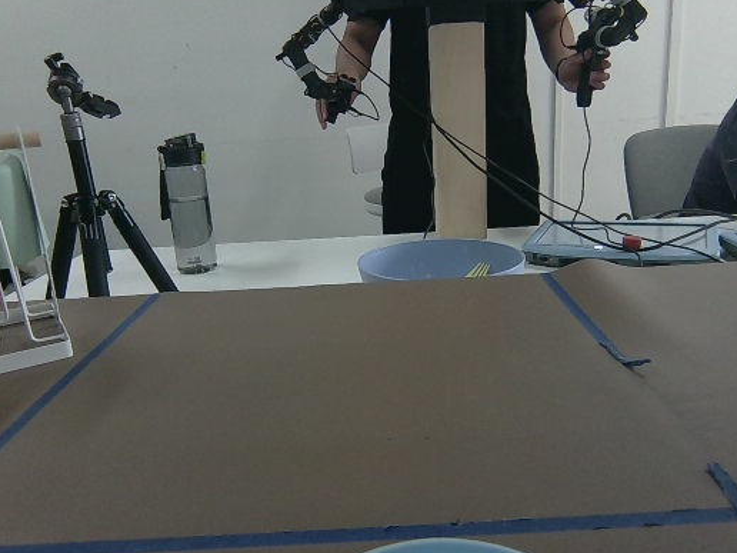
Operator: Compare the spot at pixel (463, 16) with the spot at pixel (694, 209): which one is closer to the camera?
Robot: The spot at pixel (463, 16)
Operator: depth from camera for the spot at pixel (569, 356)
Use centimetres.
Robot: 47.8 centimetres
Operator: how far is the spot at pixel (413, 356) from the spot at pixel (463, 16) in real life
Use centimetres.
Robot: 85.6 centimetres
Operator: How far back from the lens is the spot at pixel (413, 356), in centimetres?
Robot: 49.6 centimetres
